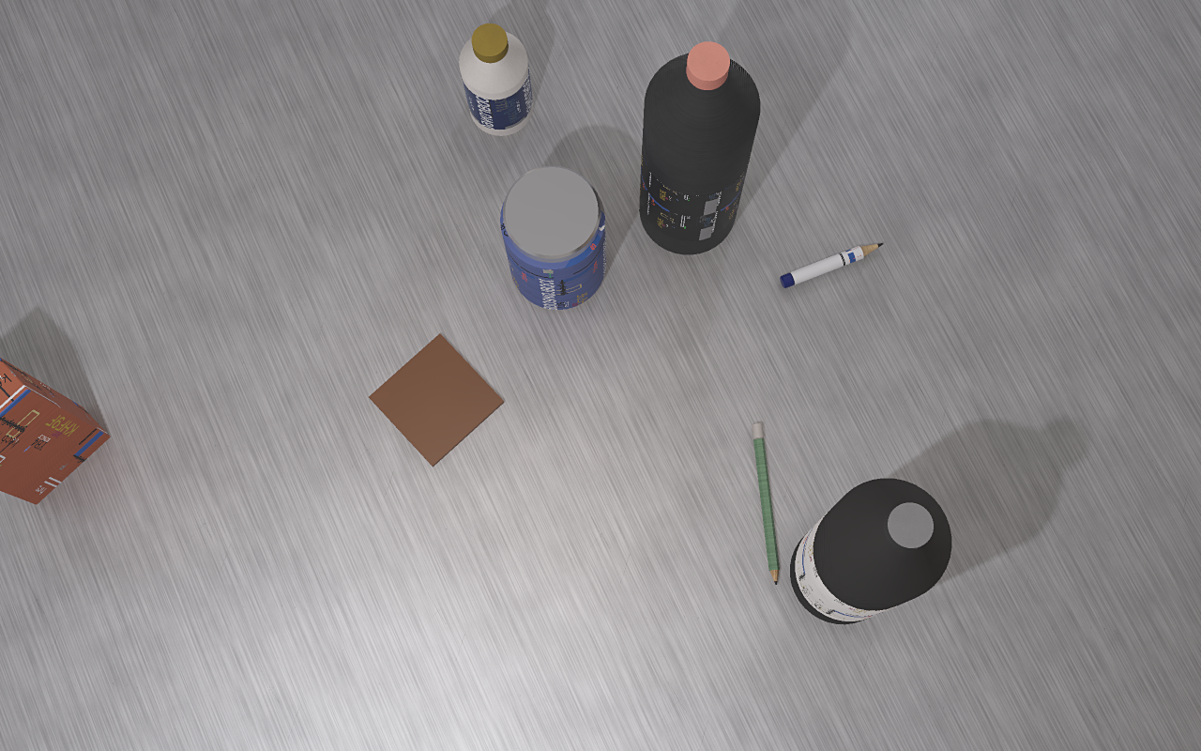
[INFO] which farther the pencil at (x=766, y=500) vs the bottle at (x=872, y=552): the pencil
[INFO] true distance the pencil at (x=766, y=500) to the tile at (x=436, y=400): 0.3 m
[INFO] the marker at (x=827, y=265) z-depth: 1.3 m
